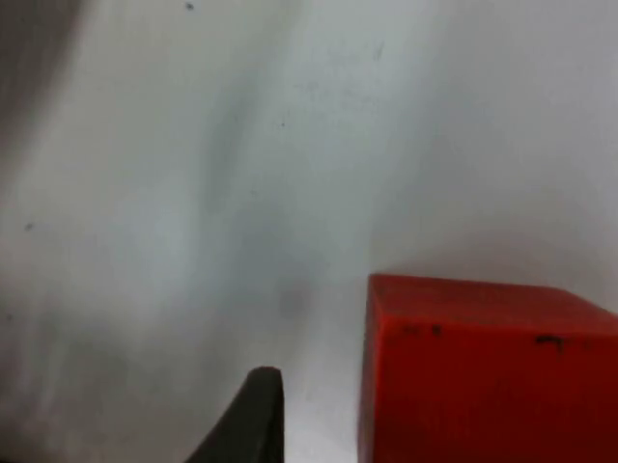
(1) does point column 328, row 299 sit further than 400 millimetres away from the lens
(yes/no)
Solution: no
(2) What's the camera's distance to point column 465, row 133? A rough figure will do.
Solution: The distance from the camera to point column 465, row 133 is 149 millimetres.
(3) Can you tell if point column 188, row 244 is more than 110 millimetres away from the camera? (yes/no)
Solution: yes
(4) What's the camera depth reading for point column 538, row 226? A rough figure will do.
Solution: Measured from the camera, point column 538, row 226 is 149 millimetres away.
(5) Let me know whether point column 138, row 439 is farther from the camera than 300 millimetres. (yes/no)
Solution: no
(6) Depth reading at point column 58, row 103? A rough figure will do.
Solution: From the viewpoint of this photo, point column 58, row 103 is 155 millimetres away.
(7) Is point column 32, row 93 less than 60 millimetres out from the lens? (yes/no)
Solution: no
